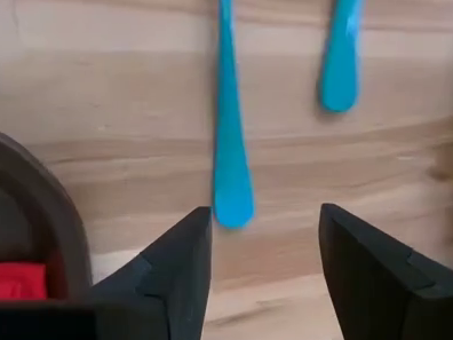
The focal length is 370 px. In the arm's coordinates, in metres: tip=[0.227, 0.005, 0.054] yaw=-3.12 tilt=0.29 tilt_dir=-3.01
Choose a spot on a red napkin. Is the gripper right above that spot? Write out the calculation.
Red napkin: at (1, 282)
Going straight down, the gripper lands at: (212, 154)
Error right in the image: about -0.089 m
Error up in the image: about -0.039 m
Image right, in the arm's axes = (cos(yaw), sin(yaw)) = (cos(-3.12), sin(-3.12)) = (-1.000, -0.022)
Image up, in the arm's axes = (-sin(yaw), cos(yaw)) = (0.022, -1.000)
Move = error right * image right + error up * image up = -0.089 * (-1.000, -0.022) + (-0.039) * (0.022, -1.000) = (0.088, 0.041) m
New position = tip + move = (0.227, 0.005) + (0.088, 0.041) = (0.315, 0.046) m
Distance to move = sqrt(0.088^2 + 0.041^2) = 0.097 m
Lined up (within 0.02 m)? 0.097 >= 0.02, so no
